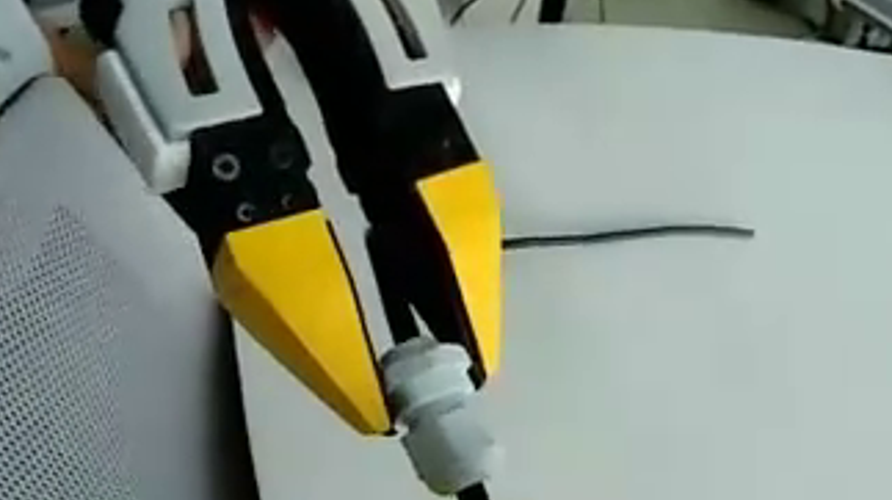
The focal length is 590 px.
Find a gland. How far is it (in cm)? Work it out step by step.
Location: (440, 421)
Edges: (417, 338), (462, 489)
Size in the image = sqrt((462 - 417)**2 + (489 - 338)**2) = 158 px
Physical size ~ 3.1 cm
Distance from the camera = focal length * physical size / size in the image = 590 * 3.1 / 158 = 11.6 cm
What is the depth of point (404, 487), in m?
0.268
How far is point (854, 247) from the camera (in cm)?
45.3
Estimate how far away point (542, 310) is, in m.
0.356
